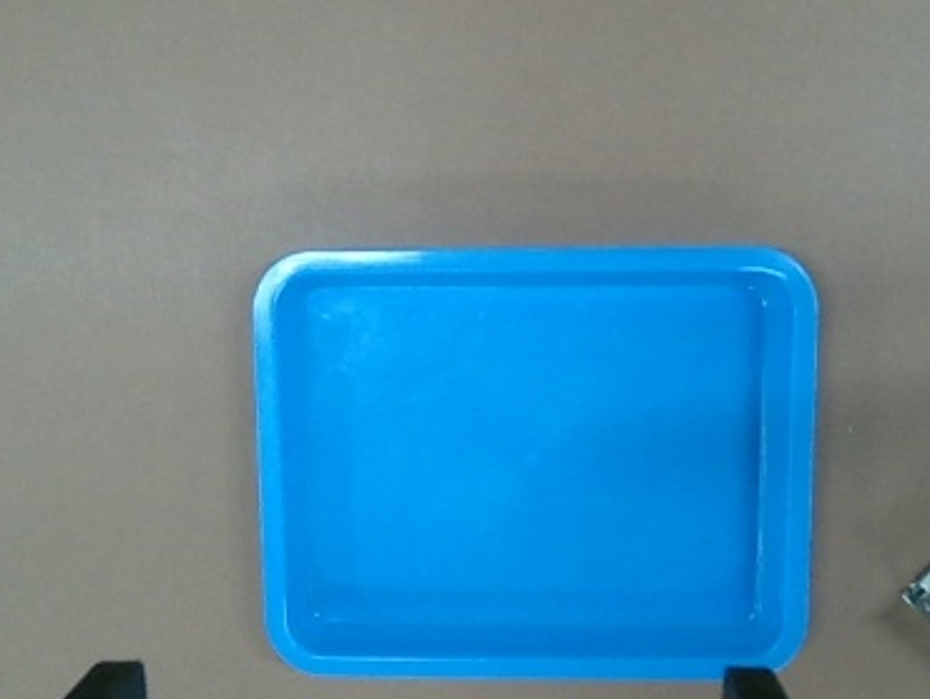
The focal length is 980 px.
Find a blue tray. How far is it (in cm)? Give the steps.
Position in the image: (534, 456)
Opposite edges: (262, 463), (810, 463)
Size in pixels = 810 - 262 = 548 px
Physical size ≈ 33.2 cm
Distance = focal length · physical size / size in pixels = 980 · 33.2 / 548 = 59.4 cm
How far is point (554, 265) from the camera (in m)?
0.572
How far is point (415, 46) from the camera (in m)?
0.587
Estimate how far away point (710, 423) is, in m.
0.604
